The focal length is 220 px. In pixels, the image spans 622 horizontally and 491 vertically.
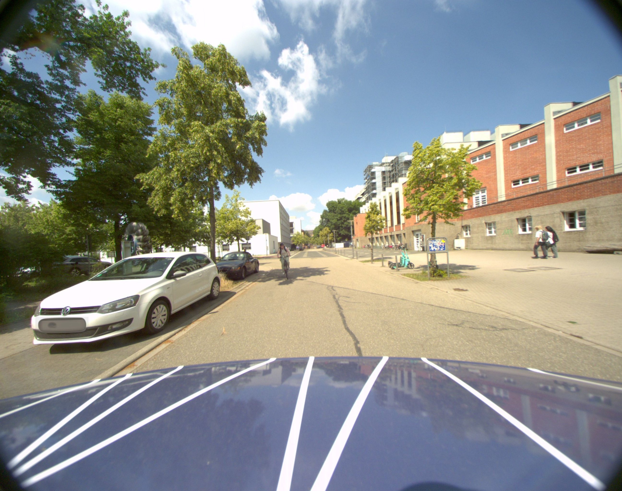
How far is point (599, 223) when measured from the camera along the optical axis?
12.0 metres

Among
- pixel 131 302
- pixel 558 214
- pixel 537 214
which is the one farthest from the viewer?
pixel 537 214

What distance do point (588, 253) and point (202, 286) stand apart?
19.1m

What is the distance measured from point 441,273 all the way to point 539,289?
3.83 metres

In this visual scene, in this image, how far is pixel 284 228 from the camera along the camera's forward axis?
248 feet

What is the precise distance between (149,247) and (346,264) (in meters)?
13.2

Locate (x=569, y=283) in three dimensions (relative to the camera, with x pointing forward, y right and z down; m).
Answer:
(6.83, 8.06, 1.12)

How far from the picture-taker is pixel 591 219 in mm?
12274

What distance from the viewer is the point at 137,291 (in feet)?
12.7

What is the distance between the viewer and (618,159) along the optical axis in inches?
577

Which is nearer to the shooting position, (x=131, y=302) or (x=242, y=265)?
(x=131, y=302)

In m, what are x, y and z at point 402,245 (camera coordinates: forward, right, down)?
(31.35, 12.95, -0.42)

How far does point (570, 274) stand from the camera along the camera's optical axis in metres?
7.97

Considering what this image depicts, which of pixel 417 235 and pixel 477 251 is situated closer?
pixel 477 251

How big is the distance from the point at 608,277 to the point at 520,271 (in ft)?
7.53

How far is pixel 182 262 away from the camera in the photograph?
5228 mm

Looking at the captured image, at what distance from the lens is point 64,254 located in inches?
379

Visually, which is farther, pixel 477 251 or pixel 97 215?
pixel 477 251

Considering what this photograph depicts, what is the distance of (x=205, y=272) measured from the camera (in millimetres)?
6097

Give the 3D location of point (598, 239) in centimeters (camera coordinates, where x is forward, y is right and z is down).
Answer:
(1200, 1575, -46)

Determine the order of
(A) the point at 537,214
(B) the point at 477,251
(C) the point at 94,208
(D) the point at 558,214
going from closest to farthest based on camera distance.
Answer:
(D) the point at 558,214
(A) the point at 537,214
(C) the point at 94,208
(B) the point at 477,251

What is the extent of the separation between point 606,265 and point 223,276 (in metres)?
16.1

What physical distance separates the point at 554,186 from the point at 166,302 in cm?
2182
